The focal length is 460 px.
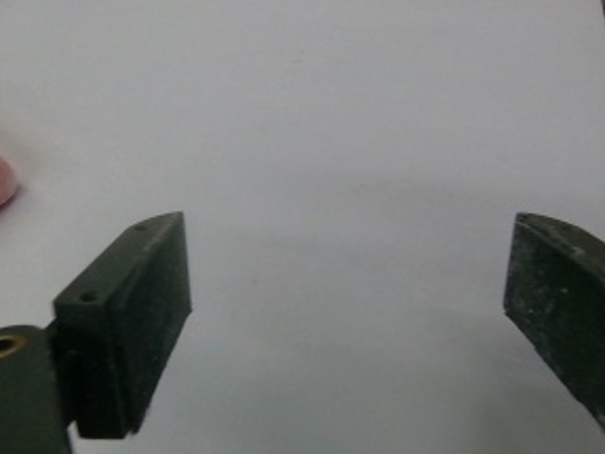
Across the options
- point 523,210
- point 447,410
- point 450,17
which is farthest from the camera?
point 450,17

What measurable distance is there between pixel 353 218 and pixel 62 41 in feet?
0.655

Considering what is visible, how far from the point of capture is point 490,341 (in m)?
0.116

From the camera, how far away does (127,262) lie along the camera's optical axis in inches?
2.93

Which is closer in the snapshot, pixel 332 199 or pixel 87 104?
pixel 332 199

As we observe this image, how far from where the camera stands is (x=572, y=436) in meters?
0.101

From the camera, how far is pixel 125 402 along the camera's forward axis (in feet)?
0.223

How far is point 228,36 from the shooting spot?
21.6cm

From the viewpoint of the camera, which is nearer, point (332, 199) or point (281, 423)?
point (281, 423)

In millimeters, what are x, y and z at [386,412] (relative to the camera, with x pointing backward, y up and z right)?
(-109, -44, 20)

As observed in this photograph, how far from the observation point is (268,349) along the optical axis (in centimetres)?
12.3

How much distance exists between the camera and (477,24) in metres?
0.191

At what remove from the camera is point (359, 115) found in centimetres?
17.0

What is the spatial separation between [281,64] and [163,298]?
0.467ft

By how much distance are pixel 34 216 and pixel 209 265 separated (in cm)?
7.4

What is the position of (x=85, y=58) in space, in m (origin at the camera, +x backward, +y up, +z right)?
(-0.227, 0.084, -0.108)

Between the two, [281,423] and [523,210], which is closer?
[281,423]

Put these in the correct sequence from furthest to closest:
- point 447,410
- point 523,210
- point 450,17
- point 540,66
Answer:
point 450,17 > point 540,66 > point 523,210 > point 447,410

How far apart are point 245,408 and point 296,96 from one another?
11.9cm

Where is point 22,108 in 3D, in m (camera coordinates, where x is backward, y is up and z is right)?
(-0.209, 0.054, -0.128)

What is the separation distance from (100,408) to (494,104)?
0.155 m

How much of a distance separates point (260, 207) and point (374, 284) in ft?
0.151

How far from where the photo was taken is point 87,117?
197 millimetres
